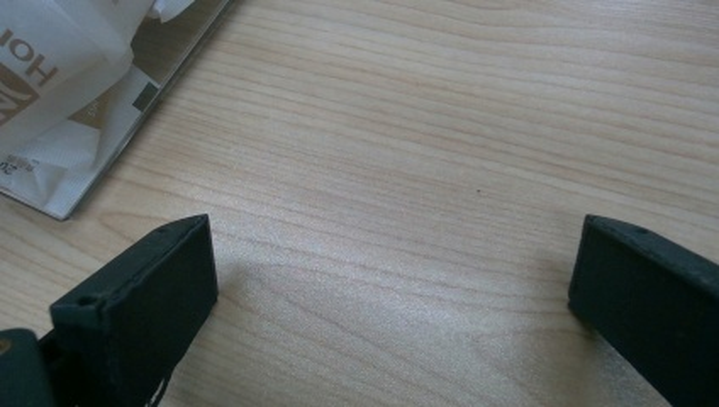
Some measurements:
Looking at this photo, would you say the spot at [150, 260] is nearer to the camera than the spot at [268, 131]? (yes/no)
yes

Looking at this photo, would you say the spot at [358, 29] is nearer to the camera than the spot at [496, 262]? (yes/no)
no

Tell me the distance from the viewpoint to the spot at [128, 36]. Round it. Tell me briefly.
Around 0.11 m.

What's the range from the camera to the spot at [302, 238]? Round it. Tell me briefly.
0.10 m.

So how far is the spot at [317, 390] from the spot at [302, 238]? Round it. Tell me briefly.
That's roughly 0.04 m.

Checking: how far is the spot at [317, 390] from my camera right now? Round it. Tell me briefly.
It's about 0.09 m away.

